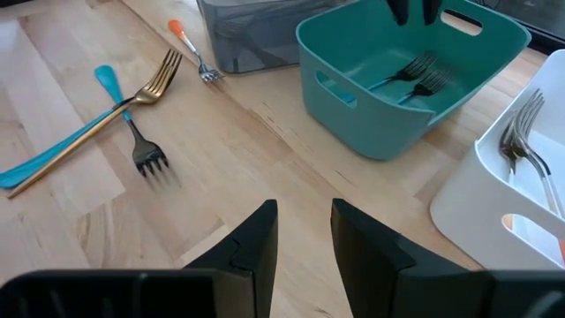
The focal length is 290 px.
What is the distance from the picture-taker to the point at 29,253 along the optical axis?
0.206 m

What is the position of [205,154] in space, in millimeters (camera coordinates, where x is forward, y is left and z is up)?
(267, 70, 6)

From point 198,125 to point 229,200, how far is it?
94 mm

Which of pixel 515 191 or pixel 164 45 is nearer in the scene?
pixel 515 191

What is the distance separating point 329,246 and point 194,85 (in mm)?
231

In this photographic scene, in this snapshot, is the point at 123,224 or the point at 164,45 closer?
the point at 123,224

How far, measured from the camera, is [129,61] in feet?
1.147

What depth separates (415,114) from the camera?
0.199 meters

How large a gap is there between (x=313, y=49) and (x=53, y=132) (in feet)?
0.885

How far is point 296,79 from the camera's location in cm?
34.1

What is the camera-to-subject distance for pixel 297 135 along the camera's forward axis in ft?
0.938

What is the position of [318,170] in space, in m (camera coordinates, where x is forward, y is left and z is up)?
(0.261, -0.034, -0.009)

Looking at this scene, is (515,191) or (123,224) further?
(123,224)

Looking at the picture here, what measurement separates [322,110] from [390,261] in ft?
0.731

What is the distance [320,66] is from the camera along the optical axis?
0.233 metres

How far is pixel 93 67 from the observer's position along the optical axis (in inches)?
13.42

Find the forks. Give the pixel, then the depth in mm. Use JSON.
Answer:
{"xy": [417, 74], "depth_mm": 340}

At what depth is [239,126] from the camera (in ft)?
0.953
